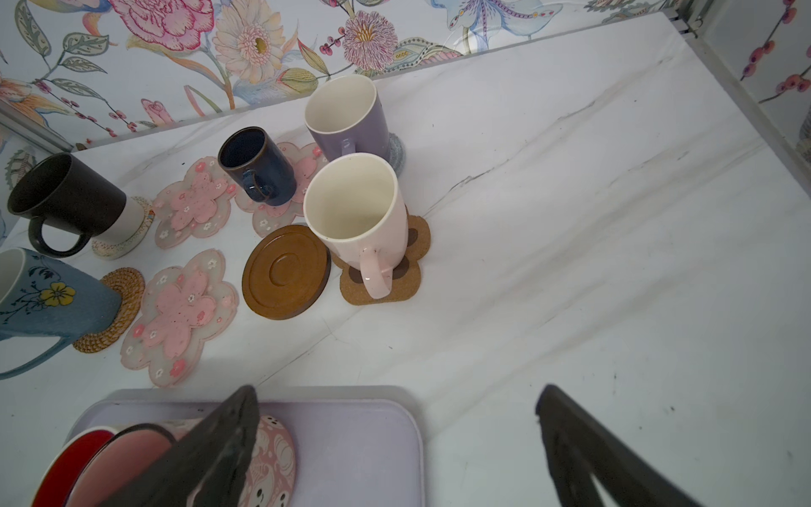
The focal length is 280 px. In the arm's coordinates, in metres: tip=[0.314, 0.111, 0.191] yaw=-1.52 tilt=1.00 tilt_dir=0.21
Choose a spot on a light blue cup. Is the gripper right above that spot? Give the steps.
Light blue cup: at (57, 295)
Going straight down, the gripper lands at: (440, 405)
Offset right in the picture ≈ -0.394 m
Offset up in the picture ≈ 0.101 m
Picture right, in the arm's axes = (cos(yaw), sin(yaw)) = (cos(-1.52), sin(-1.52)) = (0.051, -0.999)
Picture up, in the arm's axes = (-sin(yaw), cos(yaw)) = (0.999, 0.051)
Move = offset right × picture right + offset up × picture up = -0.394 × (0.051, -0.999) + 0.101 × (0.999, 0.051) = (0.081, 0.399) m
Goal = tip + move = (0.314, 0.111) + (0.081, 0.399) = (0.395, 0.510) m
Distance to move = √(0.081² + 0.399²) = 0.407 m
Lined up (within 0.02 m)? 0.407 ≥ 0.02, so no
